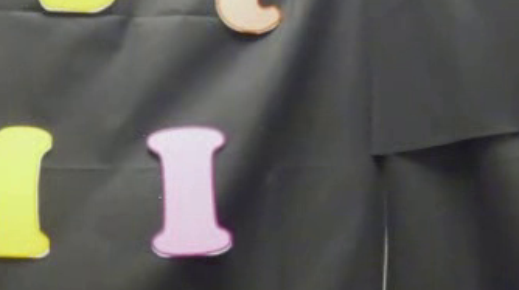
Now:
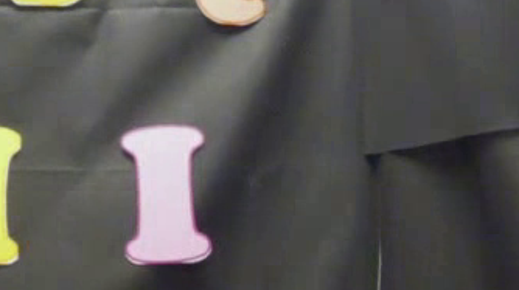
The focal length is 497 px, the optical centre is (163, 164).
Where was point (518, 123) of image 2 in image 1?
[512, 127]
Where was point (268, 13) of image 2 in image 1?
[283, 21]
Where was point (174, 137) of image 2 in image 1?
[197, 138]
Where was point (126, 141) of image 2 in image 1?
[152, 142]
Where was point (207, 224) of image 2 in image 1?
[227, 219]
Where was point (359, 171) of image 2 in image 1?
[367, 171]
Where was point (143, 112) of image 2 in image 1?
[167, 114]
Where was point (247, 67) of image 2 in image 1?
[265, 73]
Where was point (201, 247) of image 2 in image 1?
[222, 241]
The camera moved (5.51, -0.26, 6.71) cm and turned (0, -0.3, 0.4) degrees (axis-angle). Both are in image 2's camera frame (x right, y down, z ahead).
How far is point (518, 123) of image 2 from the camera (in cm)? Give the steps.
Same point in image 1: (512, 127)
Lens distortion: too large to triangulate
Depth ≈ 61.5 cm
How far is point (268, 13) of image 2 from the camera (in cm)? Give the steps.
Same point in image 1: (283, 21)
Lens distortion: too large to triangulate
Depth ≈ 108.0 cm
